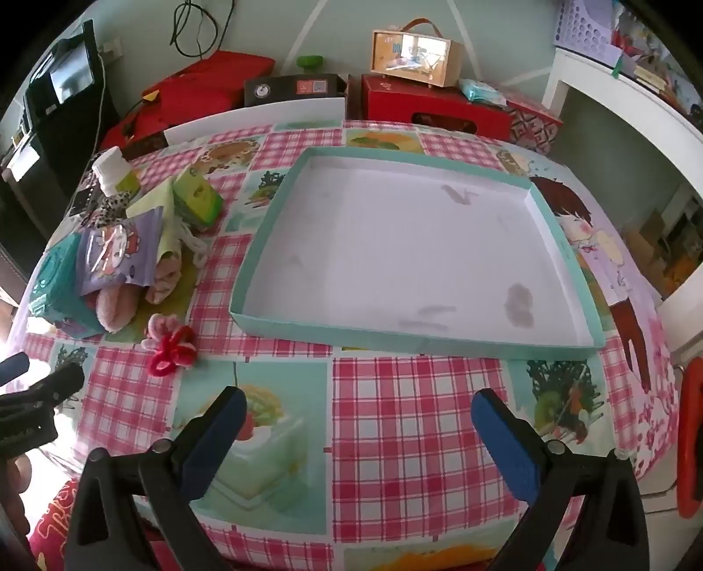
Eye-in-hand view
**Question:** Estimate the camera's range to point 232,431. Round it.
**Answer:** ~8 centimeters.

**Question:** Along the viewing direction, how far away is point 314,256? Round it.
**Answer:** ~22 centimeters.

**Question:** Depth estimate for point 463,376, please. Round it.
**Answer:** ~17 centimeters.

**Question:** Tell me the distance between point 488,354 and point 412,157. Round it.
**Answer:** ~24 centimeters.

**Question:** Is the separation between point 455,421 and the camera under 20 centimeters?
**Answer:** Yes.

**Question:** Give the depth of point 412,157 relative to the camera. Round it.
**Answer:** ~28 centimeters.

